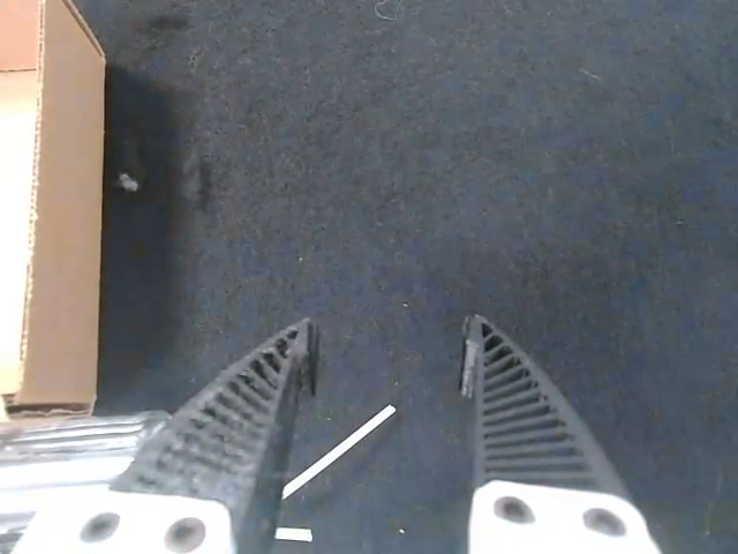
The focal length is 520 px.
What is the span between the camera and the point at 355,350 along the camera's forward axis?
0.659 ft

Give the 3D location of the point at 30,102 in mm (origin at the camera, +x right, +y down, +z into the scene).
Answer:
(-140, -71, 221)

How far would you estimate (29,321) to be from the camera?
148 millimetres

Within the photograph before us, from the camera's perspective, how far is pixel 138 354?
198 mm

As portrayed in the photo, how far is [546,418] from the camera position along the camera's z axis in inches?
3.93

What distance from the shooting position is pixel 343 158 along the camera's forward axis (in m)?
0.222

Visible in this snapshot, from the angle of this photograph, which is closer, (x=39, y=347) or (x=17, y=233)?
(x=39, y=347)

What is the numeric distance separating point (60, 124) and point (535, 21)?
203mm

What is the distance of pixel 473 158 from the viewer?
0.733 feet

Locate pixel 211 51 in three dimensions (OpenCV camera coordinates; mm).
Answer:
(-67, -98, 234)

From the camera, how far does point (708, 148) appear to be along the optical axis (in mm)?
226

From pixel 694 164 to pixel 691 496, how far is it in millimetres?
134

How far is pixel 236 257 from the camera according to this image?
209 mm

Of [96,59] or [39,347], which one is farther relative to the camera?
[96,59]

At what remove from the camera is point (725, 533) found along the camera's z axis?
0.188 metres

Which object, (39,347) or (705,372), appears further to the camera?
(705,372)

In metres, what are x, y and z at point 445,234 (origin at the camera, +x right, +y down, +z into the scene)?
(0.034, -0.014, 0.214)

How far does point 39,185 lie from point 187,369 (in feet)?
0.262

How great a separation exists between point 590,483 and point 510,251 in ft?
0.446

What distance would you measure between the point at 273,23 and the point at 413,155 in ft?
0.295
